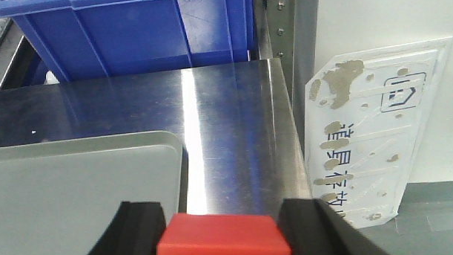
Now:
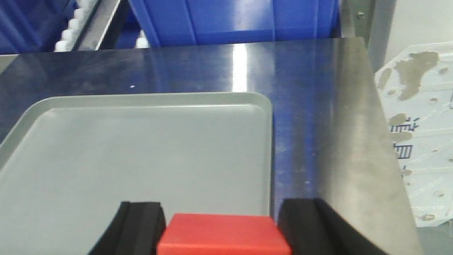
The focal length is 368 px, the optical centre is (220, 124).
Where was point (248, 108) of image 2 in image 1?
[158, 149]
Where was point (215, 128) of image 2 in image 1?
[124, 175]
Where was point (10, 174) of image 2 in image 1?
out of view
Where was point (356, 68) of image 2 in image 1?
[272, 93]
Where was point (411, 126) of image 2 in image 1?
[346, 132]
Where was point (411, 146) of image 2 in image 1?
[349, 152]
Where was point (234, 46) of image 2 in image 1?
[148, 76]
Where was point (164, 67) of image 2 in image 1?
[71, 105]
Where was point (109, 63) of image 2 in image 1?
[10, 105]
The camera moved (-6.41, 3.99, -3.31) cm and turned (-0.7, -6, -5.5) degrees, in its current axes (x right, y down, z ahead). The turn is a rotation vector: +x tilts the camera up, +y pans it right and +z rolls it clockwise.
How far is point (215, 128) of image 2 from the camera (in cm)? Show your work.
In image 1: (124, 175)
Lens distortion: small
Corrected for the turn = (124, 175) rotated by (0.7, 6, 5.5) degrees = (160, 162)
Shift in x = 160 - 215 = -55 px
Pixels from centre = 160 - 220 = -60 px
Depth = (focal length * move right - pixels from centre * move ahead) / shift = (368 * (-6.41) - (-60) * (-3.31)) / (-55) = (-2358.88 - 198.6) / (-55) = -2557.48 / (-55) = 46.5 cm
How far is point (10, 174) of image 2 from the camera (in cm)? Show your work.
In image 1: out of view, so can't triangulate
Estimated depth: about 46.7 cm
